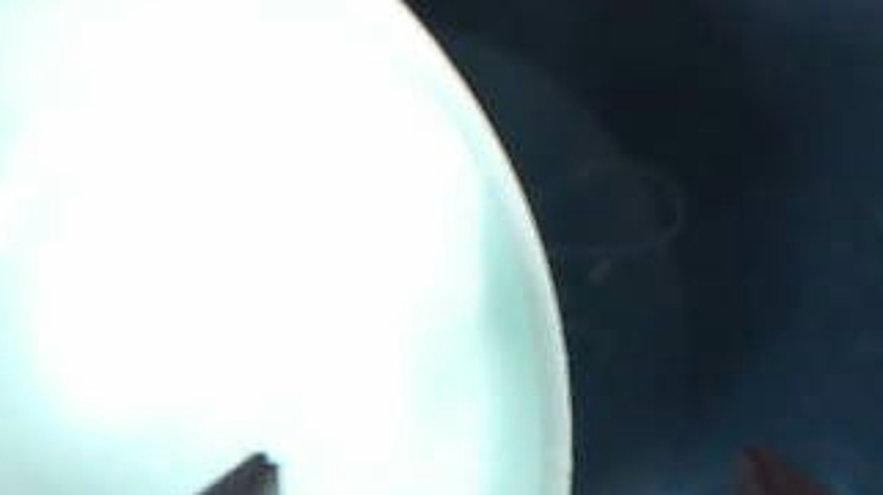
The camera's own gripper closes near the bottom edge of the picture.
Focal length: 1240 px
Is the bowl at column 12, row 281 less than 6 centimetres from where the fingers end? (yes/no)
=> No
